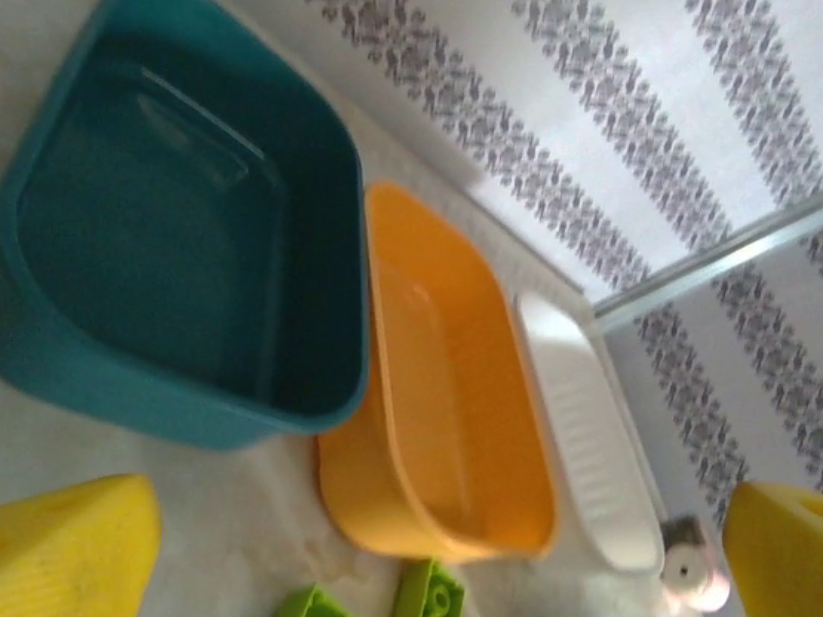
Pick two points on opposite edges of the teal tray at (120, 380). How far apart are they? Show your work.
Physical span: about 16.8 cm
Opposite edges: (14, 156), (367, 274)
Span in the image = sqrt((367 - 14)^2 + (274 - 156)^2) = 372 px
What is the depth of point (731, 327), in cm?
87.1
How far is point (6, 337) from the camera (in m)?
0.192
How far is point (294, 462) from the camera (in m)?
0.308
